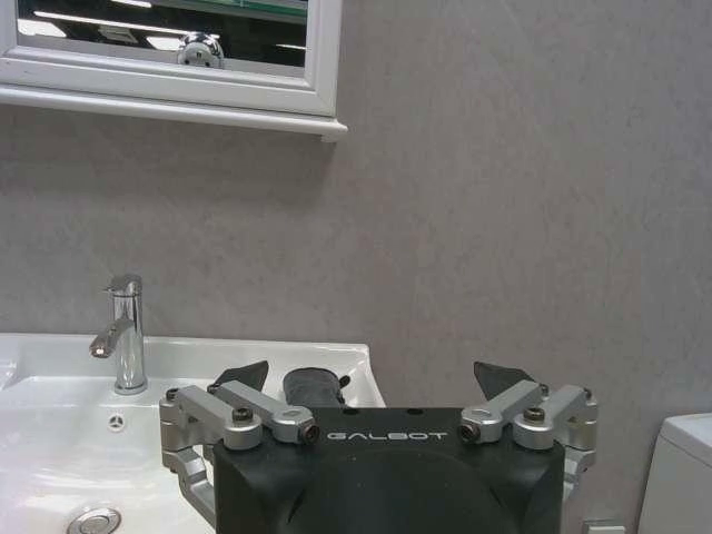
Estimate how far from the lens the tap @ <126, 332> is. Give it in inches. 26.6 inches.
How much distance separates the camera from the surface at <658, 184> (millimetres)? 868 millimetres.
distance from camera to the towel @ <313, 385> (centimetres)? 66.8 centimetres.
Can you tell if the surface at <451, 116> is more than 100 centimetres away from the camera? No.
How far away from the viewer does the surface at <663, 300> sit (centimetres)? 91.6 centimetres.
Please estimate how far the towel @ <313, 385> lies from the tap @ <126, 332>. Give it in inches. 12.0 inches.
